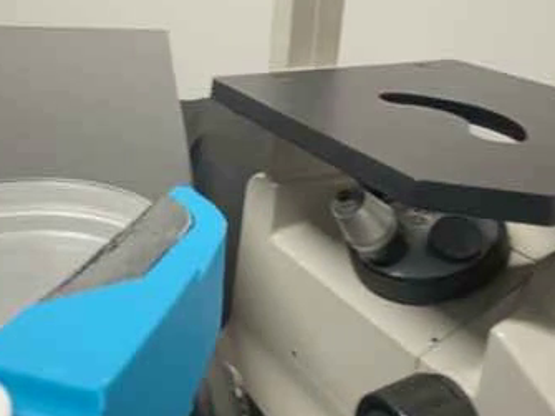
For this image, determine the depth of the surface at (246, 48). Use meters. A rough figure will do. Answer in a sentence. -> The surface at (246, 48) has a depth from the camera of 1.08 meters.
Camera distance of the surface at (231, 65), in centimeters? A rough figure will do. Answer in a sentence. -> Relative to the camera, the surface at (231, 65) sits at a depth of 110 centimeters.
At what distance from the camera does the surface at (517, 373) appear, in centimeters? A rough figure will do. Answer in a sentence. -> The distance between the lens and the surface at (517, 373) is 28 centimeters.
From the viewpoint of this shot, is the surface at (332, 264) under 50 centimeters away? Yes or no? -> yes
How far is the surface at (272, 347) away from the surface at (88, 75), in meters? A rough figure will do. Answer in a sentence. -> Taking depth into account, the surface at (272, 347) and the surface at (88, 75) are 0.21 meters apart.
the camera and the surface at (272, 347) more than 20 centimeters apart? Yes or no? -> yes
